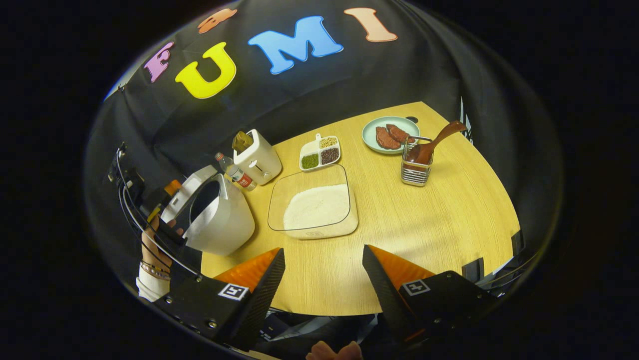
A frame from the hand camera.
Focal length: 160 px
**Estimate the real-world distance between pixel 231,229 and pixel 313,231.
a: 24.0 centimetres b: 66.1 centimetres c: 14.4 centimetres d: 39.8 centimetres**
a

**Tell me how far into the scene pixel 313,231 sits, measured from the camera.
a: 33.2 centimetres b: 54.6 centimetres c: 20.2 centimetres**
a

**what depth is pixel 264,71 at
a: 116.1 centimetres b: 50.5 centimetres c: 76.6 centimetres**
b

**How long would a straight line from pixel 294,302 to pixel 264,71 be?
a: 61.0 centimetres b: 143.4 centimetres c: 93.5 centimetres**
c

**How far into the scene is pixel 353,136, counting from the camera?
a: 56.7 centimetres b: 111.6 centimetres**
a

